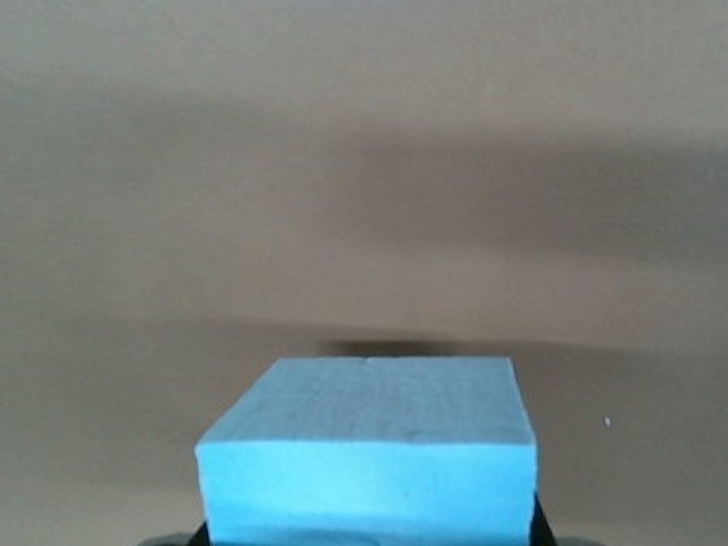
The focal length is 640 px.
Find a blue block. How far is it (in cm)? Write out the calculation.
Pixel: (368, 482)
Edges: (205, 509), (532, 509)
Span in pixels = 532 − 205 = 327 px
Physical span ≈ 6.4 cm
Distance from the camera = focal length × physical span ÷ span in pixels = 640 × 6.4 ÷ 327 = 12.5 cm
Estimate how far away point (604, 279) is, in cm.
18.7
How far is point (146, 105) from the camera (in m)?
0.173
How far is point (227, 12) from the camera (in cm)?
16.5
